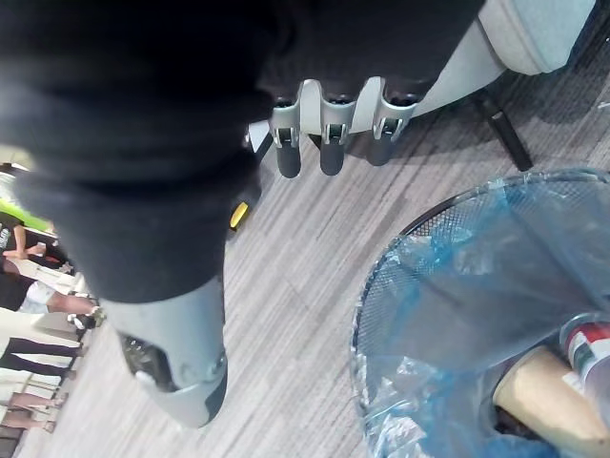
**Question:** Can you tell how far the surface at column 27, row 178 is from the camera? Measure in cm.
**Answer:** 4.3 centimetres

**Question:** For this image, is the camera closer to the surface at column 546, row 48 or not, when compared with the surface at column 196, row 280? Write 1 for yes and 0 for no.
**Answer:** 0

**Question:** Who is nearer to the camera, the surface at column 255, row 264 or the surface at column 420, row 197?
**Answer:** the surface at column 420, row 197

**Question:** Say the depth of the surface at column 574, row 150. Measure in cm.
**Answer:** 44.8 centimetres

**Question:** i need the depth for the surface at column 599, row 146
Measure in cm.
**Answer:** 42.6 centimetres

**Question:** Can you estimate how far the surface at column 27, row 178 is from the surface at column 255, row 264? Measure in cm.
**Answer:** 107.3 centimetres

